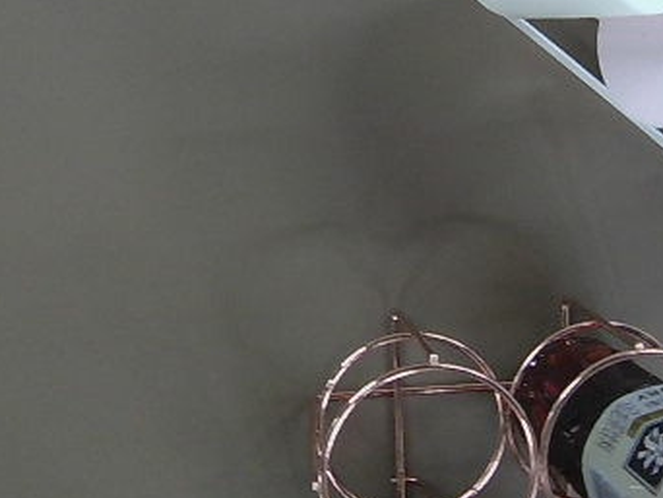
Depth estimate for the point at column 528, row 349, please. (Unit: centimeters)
It's roughly 45.7 centimeters from the lens.
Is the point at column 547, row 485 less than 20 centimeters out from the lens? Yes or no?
No.
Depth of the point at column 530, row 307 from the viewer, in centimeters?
45.5 centimeters.
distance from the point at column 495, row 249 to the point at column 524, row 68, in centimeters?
I get 9.2 centimeters.
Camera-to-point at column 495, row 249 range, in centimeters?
Roughly 45.2 centimeters.
